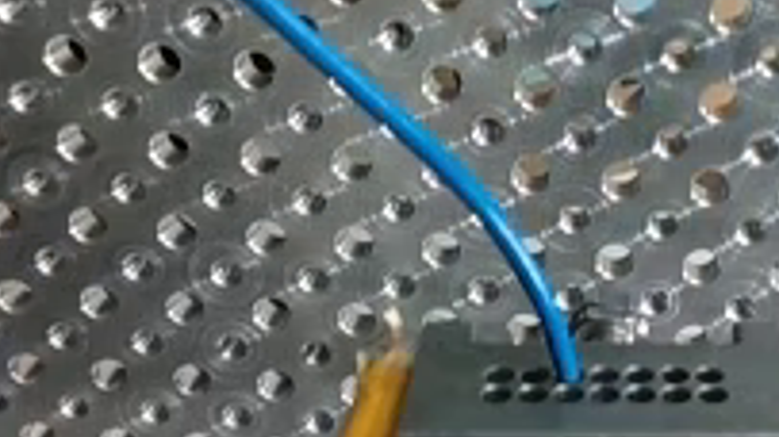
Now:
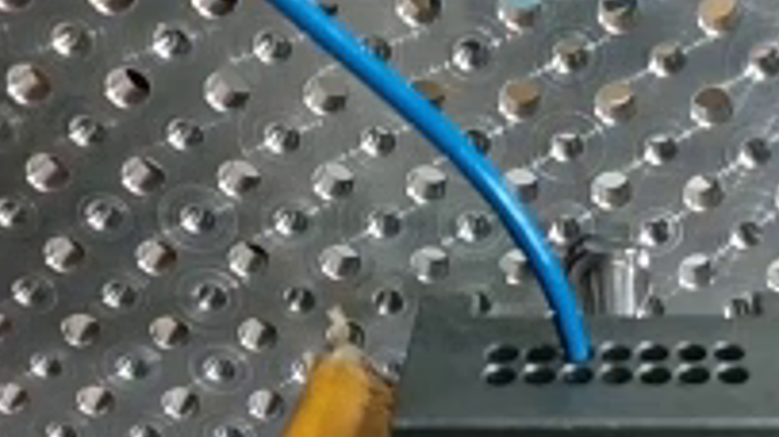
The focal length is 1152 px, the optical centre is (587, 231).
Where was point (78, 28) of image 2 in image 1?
[126, 94]
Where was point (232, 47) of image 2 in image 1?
[268, 117]
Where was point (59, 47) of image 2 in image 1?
[107, 111]
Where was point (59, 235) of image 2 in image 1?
[94, 284]
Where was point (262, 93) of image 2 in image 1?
[293, 160]
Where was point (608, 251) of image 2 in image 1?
[609, 318]
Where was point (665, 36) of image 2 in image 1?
[669, 121]
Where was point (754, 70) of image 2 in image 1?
[750, 156]
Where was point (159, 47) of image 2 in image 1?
[200, 115]
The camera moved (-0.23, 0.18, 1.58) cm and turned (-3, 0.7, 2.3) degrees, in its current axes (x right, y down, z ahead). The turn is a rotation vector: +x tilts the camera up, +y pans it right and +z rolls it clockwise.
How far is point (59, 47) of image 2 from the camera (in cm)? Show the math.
Match in image 1: (107, 111)
Lens distortion: small
Corrected for the turn = (107, 111) rotated by (3, -0.7, -2.3) degrees = (82, 69)
Shift in x = 82 − 59 = 23 px
Pixels from centre = 82 − 587 = -505 px
Depth = (focal length × move right − pixels from centre × move ahead) / shift = (1152 × (-0.23) − (-505) × 1.58) / 23 = (-264.96 − (-797.9)) / 23 = 532.94 / 23 = 23.2 cm
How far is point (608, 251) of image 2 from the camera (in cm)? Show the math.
Match in image 1: (609, 318)
Lens distortion: small
Corrected for the turn = (609, 318) rotated by (3, -0.7, -2.3) degrees = (597, 257)
Shift in x = 597 − 608 = -11 px
Pixels from centre = 597 − 587 = 10 px
Depth = (focal length × move right − pixels from centre × move ahead) / shift = (1152 × (-0.23) − 10 × 1.58) / (-11) = (-264.96 − 15.8) / (-11) = -280.76 / (-11) = 25.5 cm
